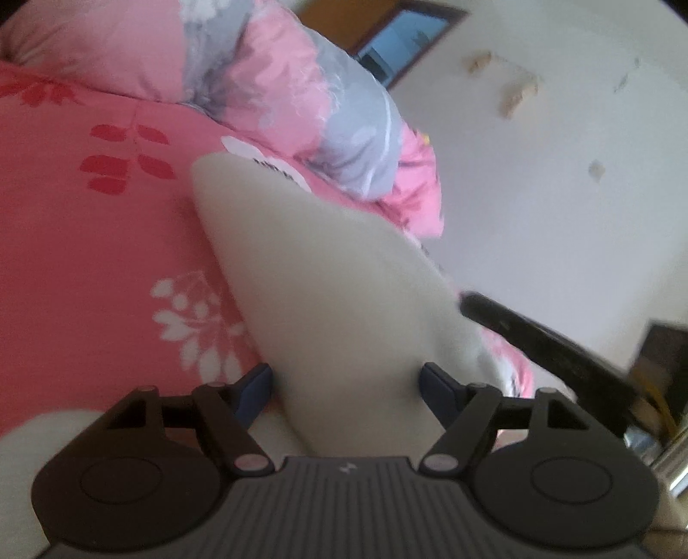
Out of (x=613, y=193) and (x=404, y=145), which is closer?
(x=404, y=145)

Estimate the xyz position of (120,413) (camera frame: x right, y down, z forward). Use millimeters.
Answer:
(-69, 36, 73)

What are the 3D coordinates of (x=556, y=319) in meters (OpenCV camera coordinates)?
(0.988, 0.126, 1.278)

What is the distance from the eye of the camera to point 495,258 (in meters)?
1.482

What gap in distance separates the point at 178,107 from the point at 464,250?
1478 millimetres

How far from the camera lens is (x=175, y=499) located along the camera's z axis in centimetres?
4.5

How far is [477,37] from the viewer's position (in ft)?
5.018

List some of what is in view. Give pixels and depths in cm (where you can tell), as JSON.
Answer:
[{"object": "black bar", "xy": [537, 339], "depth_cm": 16.1}, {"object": "red sheet", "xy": [86, 257], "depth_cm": 12.8}, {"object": "white towel", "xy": [326, 280]}, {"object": "white wall", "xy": [559, 171], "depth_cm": 129.0}]

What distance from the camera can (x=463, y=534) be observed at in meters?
0.040

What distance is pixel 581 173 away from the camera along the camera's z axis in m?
1.217

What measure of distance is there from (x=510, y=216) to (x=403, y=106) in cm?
106.8

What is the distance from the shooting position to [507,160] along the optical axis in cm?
146.0

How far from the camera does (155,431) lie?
2.64 inches

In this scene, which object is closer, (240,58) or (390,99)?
(240,58)

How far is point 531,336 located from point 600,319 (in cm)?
145.4

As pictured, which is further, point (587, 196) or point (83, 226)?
point (587, 196)

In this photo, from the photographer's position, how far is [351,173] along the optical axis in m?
0.670

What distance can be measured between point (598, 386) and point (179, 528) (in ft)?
0.599
